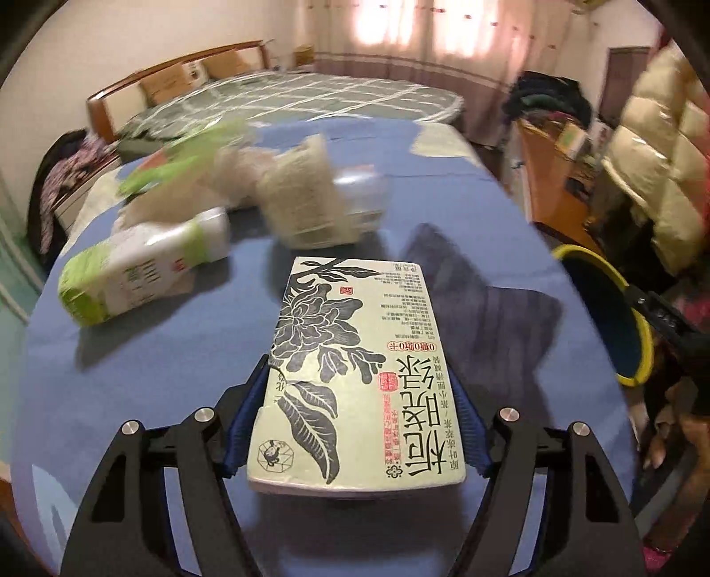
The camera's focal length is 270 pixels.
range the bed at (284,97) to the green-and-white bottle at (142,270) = 162.5 cm
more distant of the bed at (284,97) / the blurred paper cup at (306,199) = the bed
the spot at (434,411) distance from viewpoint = 8.3 cm
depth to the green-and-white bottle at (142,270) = 15.5 cm
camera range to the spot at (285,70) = 239.5 cm
